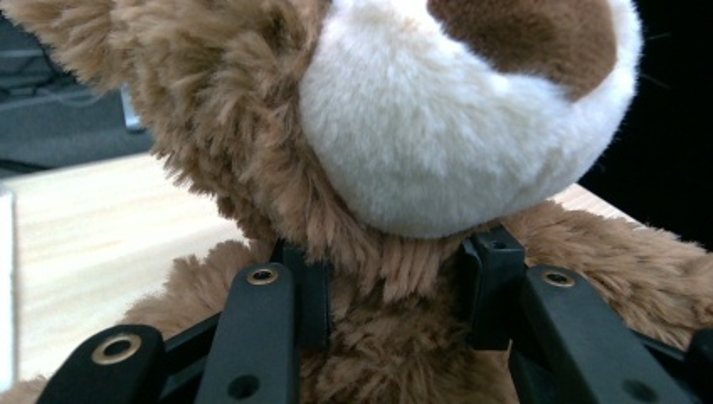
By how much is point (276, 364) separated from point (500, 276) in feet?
0.161

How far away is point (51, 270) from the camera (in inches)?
9.99

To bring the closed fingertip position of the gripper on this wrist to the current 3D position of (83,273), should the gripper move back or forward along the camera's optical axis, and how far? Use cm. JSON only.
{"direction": "forward", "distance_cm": 14.1}

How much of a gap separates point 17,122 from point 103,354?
1965 millimetres

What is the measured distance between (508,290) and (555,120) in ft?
0.117

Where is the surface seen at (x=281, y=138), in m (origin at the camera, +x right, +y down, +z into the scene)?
(-0.015, -0.013, 0.075)

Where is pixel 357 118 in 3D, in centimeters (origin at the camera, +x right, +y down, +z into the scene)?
(0.0, -1.5, 6.8)

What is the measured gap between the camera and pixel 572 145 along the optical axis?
0.223 ft

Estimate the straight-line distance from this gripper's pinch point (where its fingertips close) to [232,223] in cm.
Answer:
22.8

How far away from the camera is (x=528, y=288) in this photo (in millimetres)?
70

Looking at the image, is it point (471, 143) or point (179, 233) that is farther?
point (179, 233)

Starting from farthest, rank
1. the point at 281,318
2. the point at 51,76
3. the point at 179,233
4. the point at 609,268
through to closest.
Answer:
the point at 51,76
the point at 179,233
the point at 609,268
the point at 281,318

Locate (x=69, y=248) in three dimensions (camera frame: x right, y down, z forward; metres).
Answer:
(-0.213, 0.034, 0.269)

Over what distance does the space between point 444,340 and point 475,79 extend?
58 millimetres

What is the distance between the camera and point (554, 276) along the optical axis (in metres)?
0.073

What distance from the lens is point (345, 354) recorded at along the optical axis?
83 mm

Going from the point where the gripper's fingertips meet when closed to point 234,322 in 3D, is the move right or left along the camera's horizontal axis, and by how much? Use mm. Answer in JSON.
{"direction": "left", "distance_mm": 30}

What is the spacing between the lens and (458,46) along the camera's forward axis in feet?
0.215

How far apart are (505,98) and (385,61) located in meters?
0.022

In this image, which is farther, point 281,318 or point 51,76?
point 51,76

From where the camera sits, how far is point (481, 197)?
7.0cm

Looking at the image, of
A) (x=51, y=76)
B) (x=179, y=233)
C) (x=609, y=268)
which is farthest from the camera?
(x=51, y=76)

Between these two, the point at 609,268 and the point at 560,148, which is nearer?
the point at 560,148

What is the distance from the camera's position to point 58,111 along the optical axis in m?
1.562

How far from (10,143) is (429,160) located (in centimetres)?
184.5

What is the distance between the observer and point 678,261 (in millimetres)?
95

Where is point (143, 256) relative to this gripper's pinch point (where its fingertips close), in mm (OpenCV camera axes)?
(-170, 34, 160)
